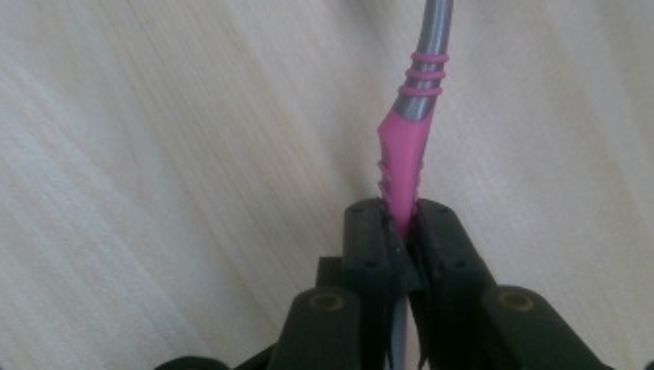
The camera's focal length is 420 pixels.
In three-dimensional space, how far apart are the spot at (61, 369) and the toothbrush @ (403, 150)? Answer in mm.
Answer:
approximately 121mm
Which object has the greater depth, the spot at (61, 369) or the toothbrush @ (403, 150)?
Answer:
the spot at (61, 369)
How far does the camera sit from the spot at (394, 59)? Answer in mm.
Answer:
approximately 121mm
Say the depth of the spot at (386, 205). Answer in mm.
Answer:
approximately 95mm
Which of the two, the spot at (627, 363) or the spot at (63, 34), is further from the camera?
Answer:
the spot at (627, 363)
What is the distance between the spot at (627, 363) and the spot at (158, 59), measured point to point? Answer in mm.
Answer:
approximately 180mm
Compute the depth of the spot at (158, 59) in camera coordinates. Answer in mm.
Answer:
approximately 118mm
